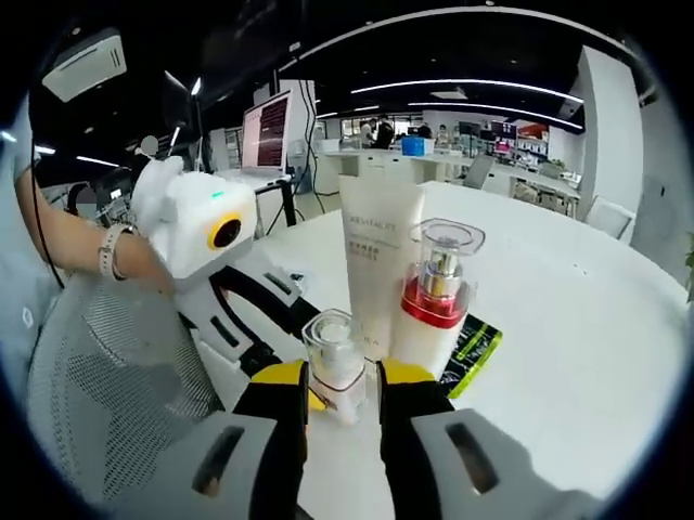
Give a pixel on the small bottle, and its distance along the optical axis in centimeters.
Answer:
[334,363], 11.9 centimeters

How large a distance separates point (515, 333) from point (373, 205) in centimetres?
25.6

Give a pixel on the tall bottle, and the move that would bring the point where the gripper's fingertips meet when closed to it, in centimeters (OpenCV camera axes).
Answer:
(434, 293), offset (3.7, -3.7, -1.2)

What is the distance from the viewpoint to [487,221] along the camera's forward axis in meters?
0.56

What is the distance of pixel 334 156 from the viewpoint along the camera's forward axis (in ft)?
10.79

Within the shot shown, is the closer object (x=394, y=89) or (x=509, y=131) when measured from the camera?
(x=509, y=131)

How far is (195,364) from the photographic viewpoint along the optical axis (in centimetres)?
22.1

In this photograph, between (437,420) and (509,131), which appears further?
(509,131)

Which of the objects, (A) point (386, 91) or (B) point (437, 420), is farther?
(A) point (386, 91)

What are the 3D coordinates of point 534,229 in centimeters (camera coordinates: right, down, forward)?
(56.6, -9.1, 50.4)

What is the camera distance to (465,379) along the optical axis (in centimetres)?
18.6

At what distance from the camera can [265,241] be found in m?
0.53

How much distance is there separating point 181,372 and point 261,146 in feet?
2.00

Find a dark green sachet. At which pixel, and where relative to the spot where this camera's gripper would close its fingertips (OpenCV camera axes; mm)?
(472, 352), offset (133, 50, 86)

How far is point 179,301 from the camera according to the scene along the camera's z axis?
124 millimetres

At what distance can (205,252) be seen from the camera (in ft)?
0.39

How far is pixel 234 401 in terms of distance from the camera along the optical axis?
0.597 feet

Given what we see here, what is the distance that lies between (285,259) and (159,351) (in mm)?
291

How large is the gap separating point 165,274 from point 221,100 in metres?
0.73

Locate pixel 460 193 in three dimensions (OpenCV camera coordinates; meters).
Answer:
(0.487, -0.279, 0.845)
